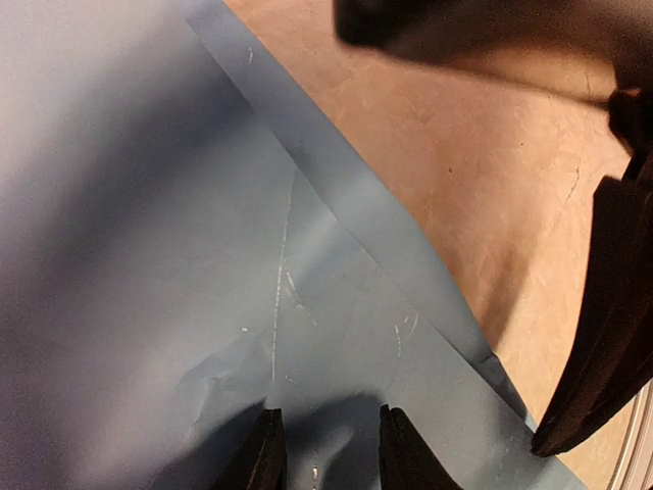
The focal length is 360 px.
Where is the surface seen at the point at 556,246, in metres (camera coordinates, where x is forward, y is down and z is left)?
(0.159, 0.000, -0.117)

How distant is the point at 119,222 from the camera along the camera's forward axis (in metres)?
0.106

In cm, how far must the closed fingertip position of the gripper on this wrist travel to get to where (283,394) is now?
1.7

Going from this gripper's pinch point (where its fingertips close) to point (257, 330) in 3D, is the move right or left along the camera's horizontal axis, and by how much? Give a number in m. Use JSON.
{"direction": "left", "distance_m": 0.022}

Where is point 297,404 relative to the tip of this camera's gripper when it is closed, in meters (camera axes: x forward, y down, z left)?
(0.004, -0.004, 0.010)

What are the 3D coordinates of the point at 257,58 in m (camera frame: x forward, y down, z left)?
(0.152, -0.088, 0.033)

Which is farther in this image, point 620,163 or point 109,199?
point 620,163

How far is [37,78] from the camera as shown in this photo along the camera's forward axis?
0.384 ft

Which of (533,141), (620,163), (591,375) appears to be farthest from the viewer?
(620,163)

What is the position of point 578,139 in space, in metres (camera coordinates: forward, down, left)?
(0.199, -0.073, -0.173)

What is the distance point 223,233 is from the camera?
113 millimetres

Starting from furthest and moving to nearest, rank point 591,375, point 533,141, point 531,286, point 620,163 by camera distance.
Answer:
point 620,163 → point 533,141 → point 531,286 → point 591,375

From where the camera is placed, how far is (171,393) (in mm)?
92

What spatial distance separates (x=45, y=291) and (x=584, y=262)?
241 mm

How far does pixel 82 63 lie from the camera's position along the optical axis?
0.410ft

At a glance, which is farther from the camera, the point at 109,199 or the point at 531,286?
the point at 531,286

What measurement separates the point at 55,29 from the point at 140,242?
0.478ft

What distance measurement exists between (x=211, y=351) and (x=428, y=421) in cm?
7.2

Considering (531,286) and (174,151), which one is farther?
(531,286)

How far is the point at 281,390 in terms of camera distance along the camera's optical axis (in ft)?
0.325

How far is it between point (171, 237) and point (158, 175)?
0.025 meters

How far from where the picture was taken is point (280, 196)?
125 millimetres

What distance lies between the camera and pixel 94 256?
0.327ft

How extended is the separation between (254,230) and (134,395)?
65 millimetres

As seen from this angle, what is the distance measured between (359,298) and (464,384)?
4.8 cm

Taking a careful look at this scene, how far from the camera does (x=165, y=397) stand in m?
0.091

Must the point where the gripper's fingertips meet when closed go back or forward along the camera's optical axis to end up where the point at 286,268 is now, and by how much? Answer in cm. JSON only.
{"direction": "forward", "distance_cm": 2.0}
